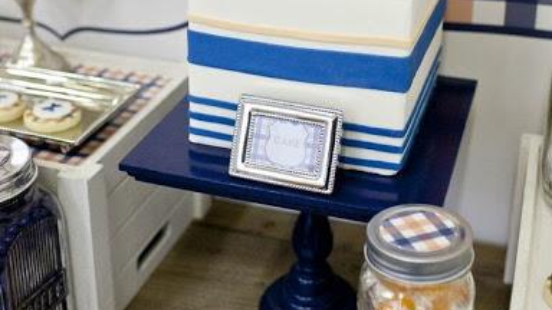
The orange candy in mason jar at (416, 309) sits 966 mm from the camera.
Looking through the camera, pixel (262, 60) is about 1099 mm away.
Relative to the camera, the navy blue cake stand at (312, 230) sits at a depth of 1238 mm.
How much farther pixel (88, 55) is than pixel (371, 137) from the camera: 312 mm.
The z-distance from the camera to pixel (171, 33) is 1408 mm.
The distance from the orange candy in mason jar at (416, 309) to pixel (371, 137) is 172 mm.
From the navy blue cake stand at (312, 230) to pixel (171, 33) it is 282 mm.
